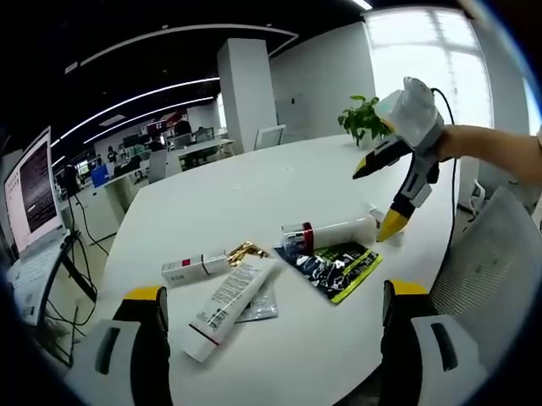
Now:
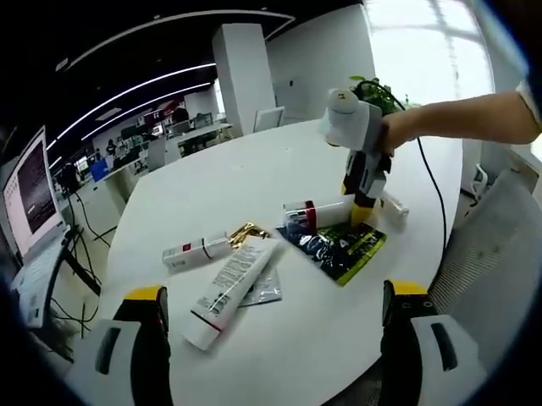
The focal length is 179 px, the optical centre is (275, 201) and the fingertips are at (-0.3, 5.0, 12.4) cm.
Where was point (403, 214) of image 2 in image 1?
[398, 235]
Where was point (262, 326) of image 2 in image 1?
[259, 342]
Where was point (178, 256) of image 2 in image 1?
[177, 271]
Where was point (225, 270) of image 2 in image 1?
[224, 287]
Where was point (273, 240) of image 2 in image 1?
[271, 260]
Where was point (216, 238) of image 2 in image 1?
[215, 255]
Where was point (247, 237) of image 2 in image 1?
[246, 255]
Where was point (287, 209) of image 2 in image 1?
[285, 230]
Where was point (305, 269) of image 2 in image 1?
[301, 288]
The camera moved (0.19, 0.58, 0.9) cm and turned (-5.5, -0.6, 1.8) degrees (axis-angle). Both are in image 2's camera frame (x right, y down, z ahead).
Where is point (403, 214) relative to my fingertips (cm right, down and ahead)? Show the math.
In image 1: (398, 235)
Lens distortion: too large to triangulate
Depth: about 24.4 cm
Right of the camera: about 21.5 cm
Down from the camera: about 2.1 cm
Offset = (right, down, depth) - fingertips = (21.5, 2.1, 24.4) - (-0.3, 5.0, 12.4) = (21.8, -2.9, 12.0) cm
Between the fingers? no
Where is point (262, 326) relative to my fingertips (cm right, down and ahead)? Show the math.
In image 1: (259, 342)
Lens distortion: too large to triangulate
Depth: about 16.6 cm
Right of the camera: about -1.4 cm
Down from the camera: about 14.1 cm
Offset = (right, down, depth) - fingertips = (-1.4, 14.1, 16.6) - (-0.3, 5.0, 12.4) = (-1.1, 9.1, 4.2) cm
Between the fingers? no
